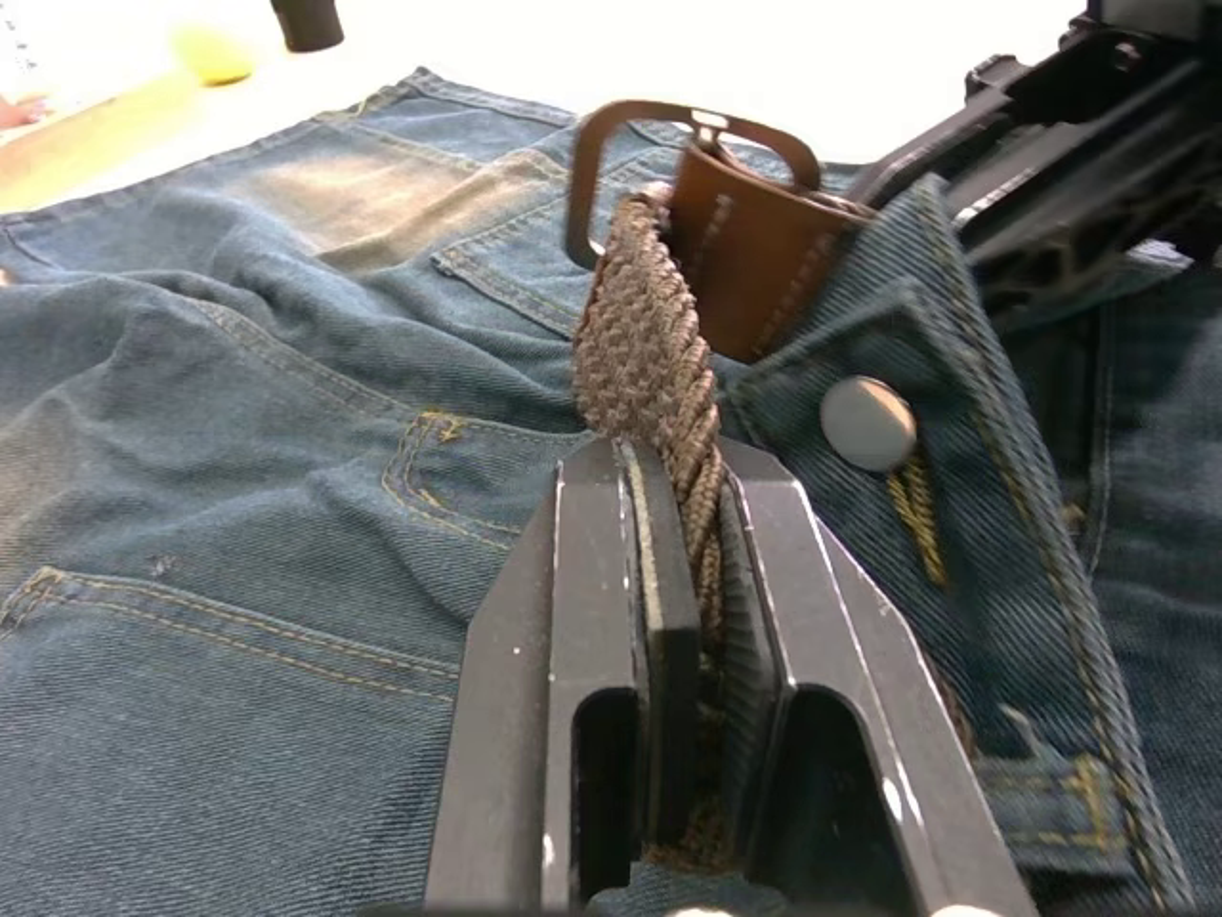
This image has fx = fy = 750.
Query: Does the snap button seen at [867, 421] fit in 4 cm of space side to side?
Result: Yep
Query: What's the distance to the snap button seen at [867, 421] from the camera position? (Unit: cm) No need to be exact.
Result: About 11 cm.
